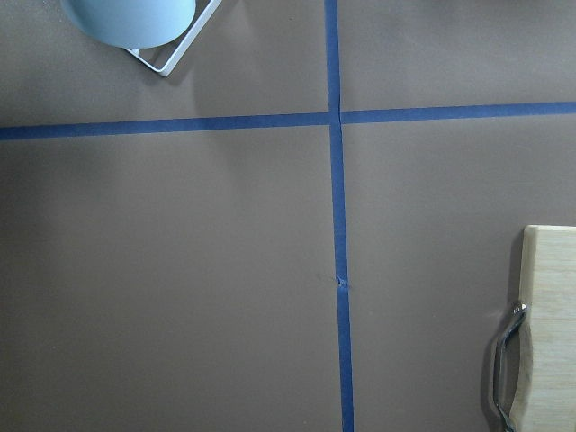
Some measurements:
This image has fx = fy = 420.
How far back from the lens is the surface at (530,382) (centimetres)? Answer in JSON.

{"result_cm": 33.8}

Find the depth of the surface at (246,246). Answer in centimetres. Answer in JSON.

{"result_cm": 34.0}

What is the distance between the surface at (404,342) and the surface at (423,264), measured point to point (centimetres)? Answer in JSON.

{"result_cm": 6.7}

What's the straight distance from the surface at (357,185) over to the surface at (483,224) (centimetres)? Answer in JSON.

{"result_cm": 10.8}

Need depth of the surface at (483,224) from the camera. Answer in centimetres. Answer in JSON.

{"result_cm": 34.2}

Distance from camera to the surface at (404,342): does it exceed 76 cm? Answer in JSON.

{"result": false}

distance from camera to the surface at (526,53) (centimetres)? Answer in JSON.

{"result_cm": 33.5}

